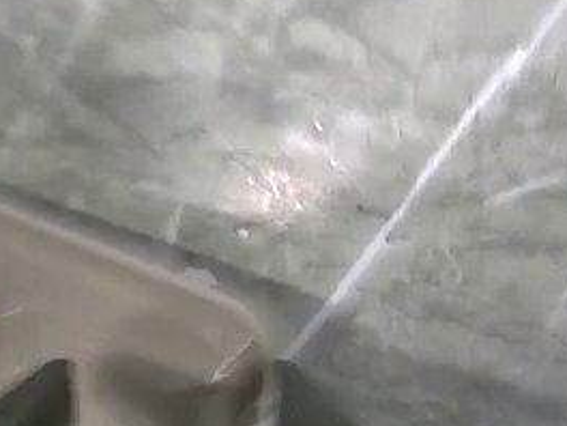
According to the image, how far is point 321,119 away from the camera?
0.169 metres

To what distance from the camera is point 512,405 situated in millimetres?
167

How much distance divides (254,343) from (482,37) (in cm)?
6.8

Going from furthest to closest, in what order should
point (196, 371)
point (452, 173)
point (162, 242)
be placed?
1. point (162, 242)
2. point (452, 173)
3. point (196, 371)

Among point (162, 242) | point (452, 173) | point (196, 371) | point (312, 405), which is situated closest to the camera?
point (312, 405)

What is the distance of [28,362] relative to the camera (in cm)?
15.9

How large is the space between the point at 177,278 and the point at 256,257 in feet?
0.106

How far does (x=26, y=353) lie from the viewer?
159mm

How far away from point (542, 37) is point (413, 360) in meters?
0.065

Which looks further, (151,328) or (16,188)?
(16,188)

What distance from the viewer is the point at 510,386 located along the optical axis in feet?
0.546

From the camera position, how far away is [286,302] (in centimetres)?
17.9

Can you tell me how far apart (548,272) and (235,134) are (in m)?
0.066

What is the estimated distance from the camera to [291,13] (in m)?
0.167

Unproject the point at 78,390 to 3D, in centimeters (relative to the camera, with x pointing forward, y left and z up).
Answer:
(15.4, 3.8, -3.3)

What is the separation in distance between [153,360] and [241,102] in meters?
0.058

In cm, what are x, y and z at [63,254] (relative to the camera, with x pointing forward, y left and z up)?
(15.5, 4.1, -0.8)

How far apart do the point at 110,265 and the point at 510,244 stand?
0.074 metres

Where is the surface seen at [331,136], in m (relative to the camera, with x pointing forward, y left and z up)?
(0.169, -0.009, 0.015)

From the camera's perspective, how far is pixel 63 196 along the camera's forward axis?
0.635ft

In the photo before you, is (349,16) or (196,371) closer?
(196,371)

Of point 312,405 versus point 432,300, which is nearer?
point 312,405

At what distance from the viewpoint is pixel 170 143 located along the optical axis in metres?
0.181
